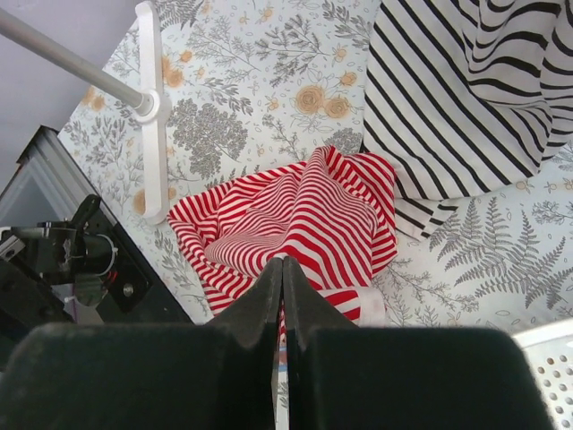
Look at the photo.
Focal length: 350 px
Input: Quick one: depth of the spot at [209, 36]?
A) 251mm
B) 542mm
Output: B) 542mm
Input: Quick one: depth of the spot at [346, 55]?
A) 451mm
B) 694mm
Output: A) 451mm
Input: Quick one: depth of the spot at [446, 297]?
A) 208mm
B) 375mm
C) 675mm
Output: B) 375mm
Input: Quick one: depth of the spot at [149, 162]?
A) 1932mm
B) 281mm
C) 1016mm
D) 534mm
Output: D) 534mm
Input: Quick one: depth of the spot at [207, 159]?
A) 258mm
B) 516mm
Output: B) 516mm
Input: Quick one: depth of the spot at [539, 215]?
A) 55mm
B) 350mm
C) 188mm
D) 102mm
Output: B) 350mm
